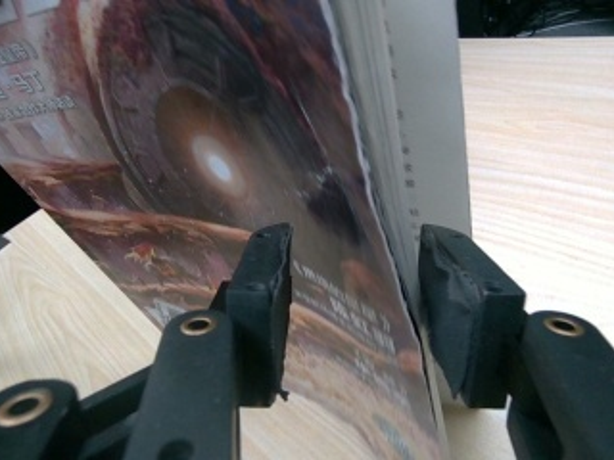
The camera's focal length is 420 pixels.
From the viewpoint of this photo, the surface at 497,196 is 11.7 in away.
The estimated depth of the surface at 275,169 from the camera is 3.6 in.
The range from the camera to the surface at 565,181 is 11.4 in.
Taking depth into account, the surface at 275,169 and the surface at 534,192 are 10.2 in apart.
